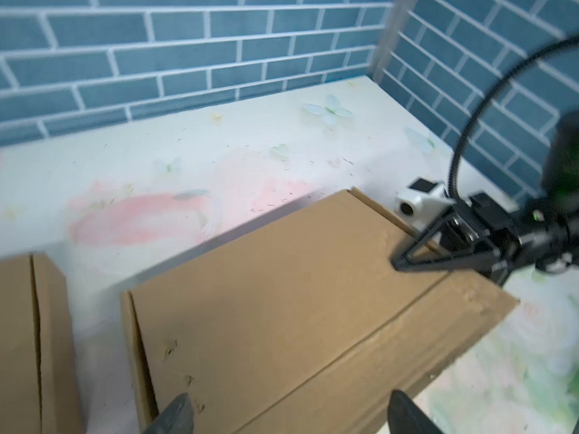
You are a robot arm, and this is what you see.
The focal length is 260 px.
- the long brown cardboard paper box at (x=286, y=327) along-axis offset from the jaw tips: 4 inches
